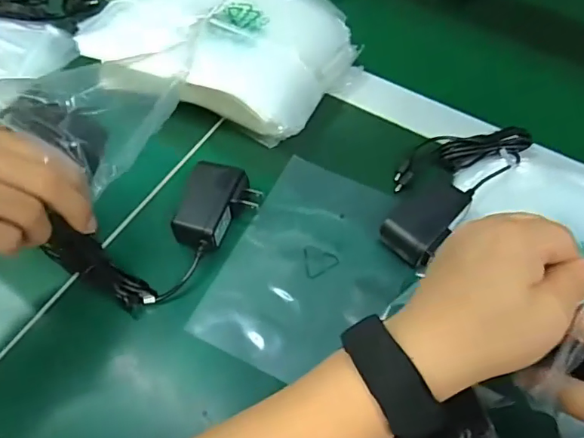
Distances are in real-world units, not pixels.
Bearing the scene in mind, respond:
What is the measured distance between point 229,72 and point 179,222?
0.156 meters

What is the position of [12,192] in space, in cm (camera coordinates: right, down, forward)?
(-15.5, -1.5, 28.3)

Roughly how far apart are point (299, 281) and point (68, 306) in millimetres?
174

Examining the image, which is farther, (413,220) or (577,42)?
(577,42)

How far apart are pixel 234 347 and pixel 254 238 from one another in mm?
94

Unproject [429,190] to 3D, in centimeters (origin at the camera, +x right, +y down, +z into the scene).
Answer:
(11.8, -2.4, 43.7)

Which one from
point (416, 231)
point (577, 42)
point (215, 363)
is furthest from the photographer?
point (577, 42)

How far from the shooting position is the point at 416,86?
1072 millimetres

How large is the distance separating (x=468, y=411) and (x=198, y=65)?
0.358 m

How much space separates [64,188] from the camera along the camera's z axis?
1.026 ft

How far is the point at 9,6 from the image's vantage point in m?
0.549

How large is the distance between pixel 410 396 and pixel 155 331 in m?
0.213

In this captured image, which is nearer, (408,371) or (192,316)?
(408,371)

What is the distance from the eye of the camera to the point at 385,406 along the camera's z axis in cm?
22.9

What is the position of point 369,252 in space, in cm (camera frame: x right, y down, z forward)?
(6.3, 2.7, 41.6)

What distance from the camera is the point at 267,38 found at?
18.44 inches

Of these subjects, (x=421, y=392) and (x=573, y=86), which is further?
(x=573, y=86)

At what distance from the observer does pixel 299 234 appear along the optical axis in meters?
0.428

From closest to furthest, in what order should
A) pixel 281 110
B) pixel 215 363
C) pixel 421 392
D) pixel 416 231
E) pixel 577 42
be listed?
1. pixel 421 392
2. pixel 215 363
3. pixel 416 231
4. pixel 281 110
5. pixel 577 42

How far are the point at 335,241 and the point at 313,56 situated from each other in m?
0.180

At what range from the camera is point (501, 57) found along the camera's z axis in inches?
35.12

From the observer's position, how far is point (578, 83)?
77.7 centimetres

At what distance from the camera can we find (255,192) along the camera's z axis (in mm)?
430
